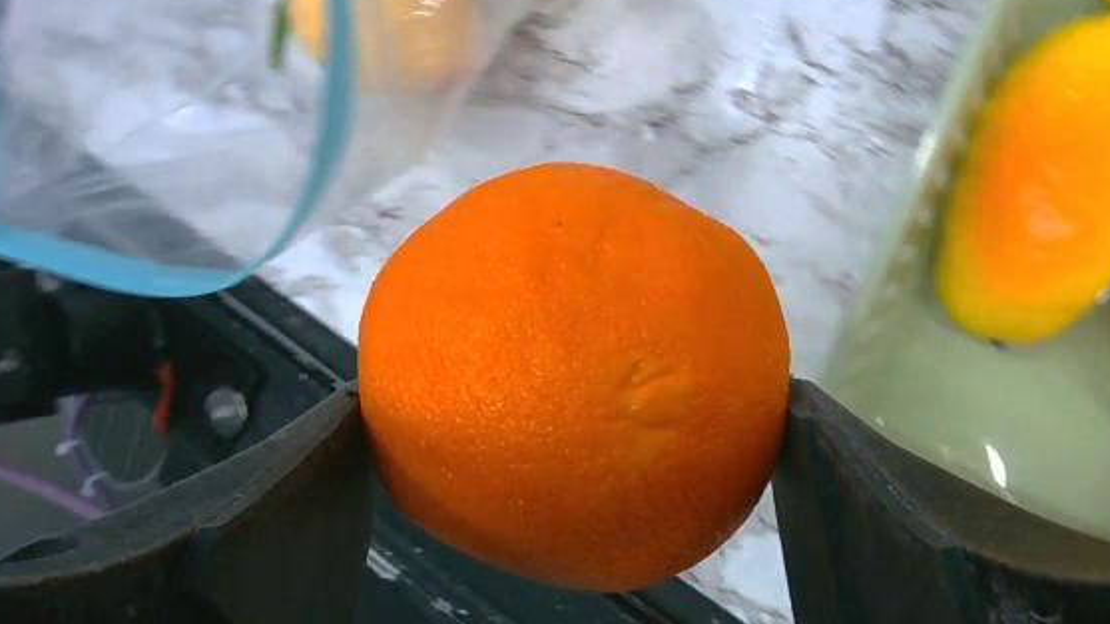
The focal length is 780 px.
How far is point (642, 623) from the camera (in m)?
0.378
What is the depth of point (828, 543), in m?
0.108
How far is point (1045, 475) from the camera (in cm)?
30.6
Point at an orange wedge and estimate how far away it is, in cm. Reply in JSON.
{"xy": [574, 379], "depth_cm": 10.8}
